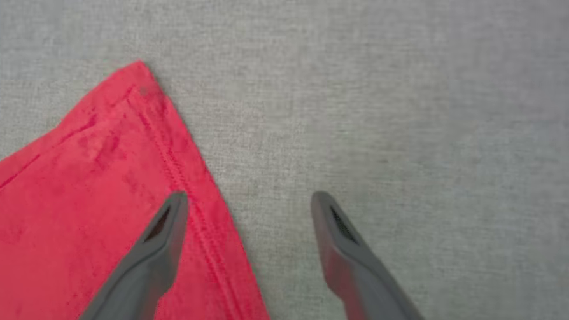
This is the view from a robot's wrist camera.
Looking through the camera, the spot at pixel (12, 314) is about 14.5 cm away.
From where the picture was taken, the spot at pixel (506, 298) is about 14.3 cm away.
Measured from the camera, the spot at pixel (87, 77) is 17.1 cm away.
